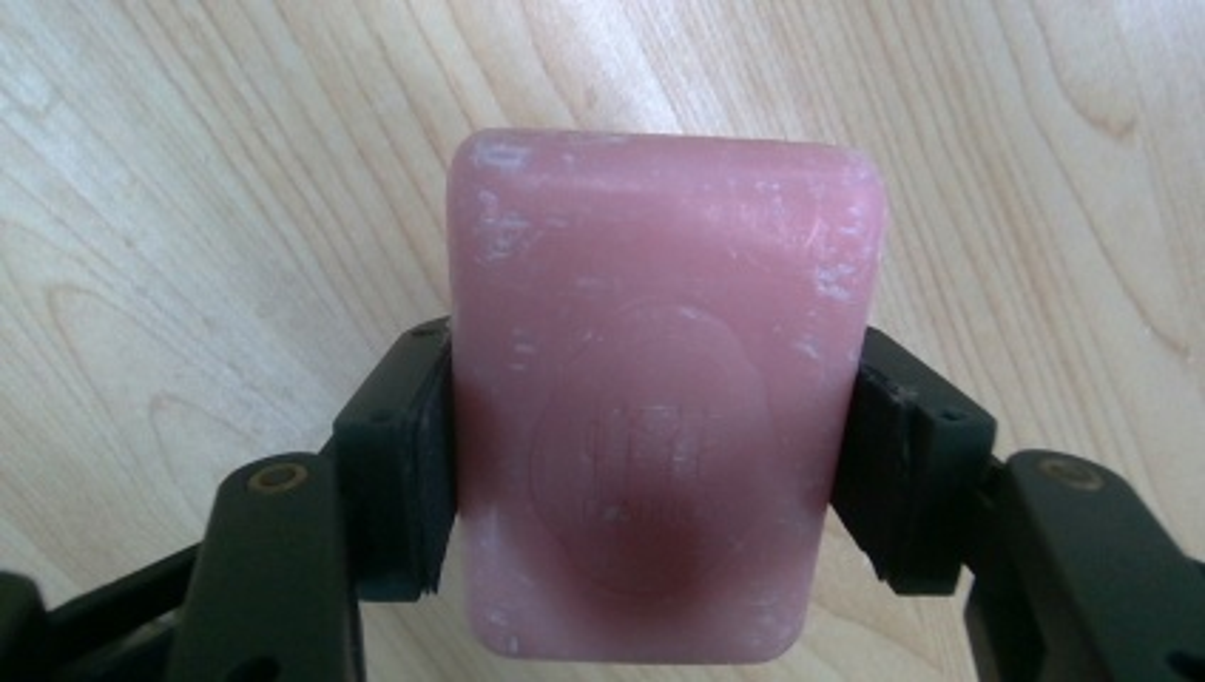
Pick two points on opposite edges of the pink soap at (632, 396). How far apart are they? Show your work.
Physical span ≈ 5.0 cm
Endpoints: (456, 396), (848, 396)
Span in pixels = 848 − 456 = 392 px
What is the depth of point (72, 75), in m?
0.116
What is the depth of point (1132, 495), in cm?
6.5
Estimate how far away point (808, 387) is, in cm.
7.6
